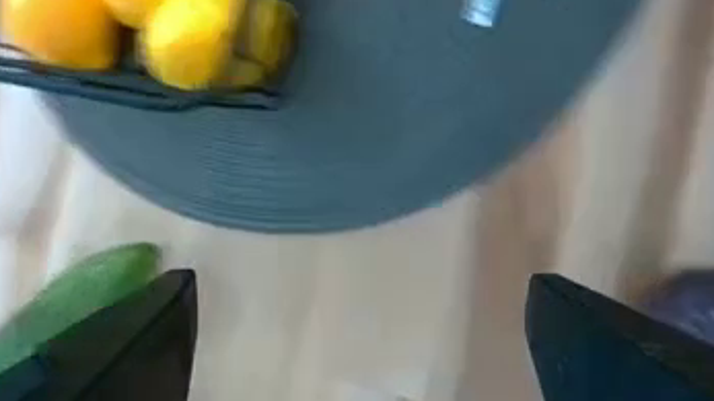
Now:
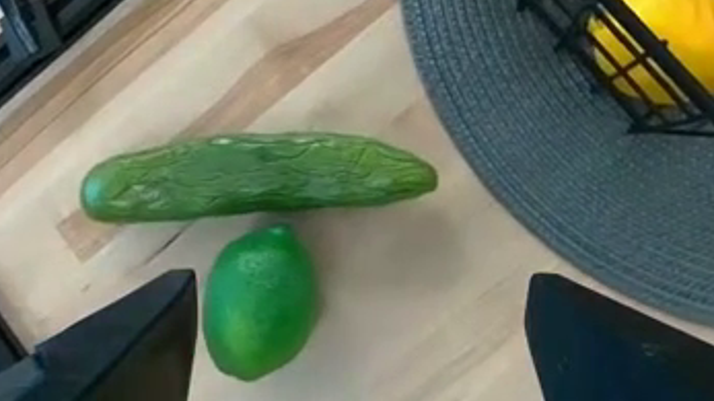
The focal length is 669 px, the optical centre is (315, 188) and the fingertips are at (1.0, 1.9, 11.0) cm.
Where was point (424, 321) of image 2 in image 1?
[240, 354]
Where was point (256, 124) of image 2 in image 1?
[43, 286]
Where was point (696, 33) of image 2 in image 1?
[232, 19]
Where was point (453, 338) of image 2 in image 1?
[268, 351]
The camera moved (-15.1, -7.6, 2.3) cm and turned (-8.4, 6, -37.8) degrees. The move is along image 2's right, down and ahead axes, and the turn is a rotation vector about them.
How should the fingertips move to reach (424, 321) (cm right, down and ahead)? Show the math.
In image 1: (240, 354)
Lens distortion: small
Without the rotation = (240, 354) rotated by (8.4, -6, 37.8) degrees = (119, 159)
Disparity in x = 119 - 424 = -305 px
Pixels from centre = 119 - 315 = -196 px
Depth = (focal length * move right - pixels from centre * move ahead) / disparity = (669 * (-15.1) - (-196) * 2.3) / (-305) = (-10101.9 - (-450.8)) / (-305) = -9651.1 / (-305) = 31.6 cm
Right of the camera = (x - centre x) * depth / focal length = (424 - 315) * 31.6 / 669 = 5.1 cm
Down from the camera = (y - centre y) * depth / focal length = (321 - 188) * 31.6 / 669 = 6.3 cm
Offset = (right, down, depth) - fingertips = (5.1, 6.3, 31.6) - (1.0, 1.9, 11.0) = (4.1, 4.4, 20.6) cm
Is that point where the fingertips would close? no
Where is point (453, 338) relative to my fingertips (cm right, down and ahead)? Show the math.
In image 1: (268, 351)
Lens distortion: small
Without the rotation = (268, 351) rotated by (8.4, -6, 37.8) degrees = (144, 174)
Disparity in x = 144 - 453 = -309 px
Pixels from centre = 144 - 315 = -171 px
Depth = (focal length * move right - pixels from centre * move ahead) / disparity = (669 * (-15.1) - (-171) * 2.3) / (-309) = (-10101.9 - (-393.3)) / (-309) = -9708.6 / (-309) = 31.4 cm
Right of the camera = (x - centre x) * depth / focal length = (453 - 315) * 31.4 / 669 = 6.5 cm
Down from the camera = (y - centre y) * depth / focal length = (338 - 188) * 31.4 / 669 = 7.0 cm
Offset = (right, down, depth) - fingertips = (6.5, 7.0, 31.4) - (1.0, 1.9, 11.0) = (5.5, 5.1, 20.4) cm
Is that point where the fingertips would close? no
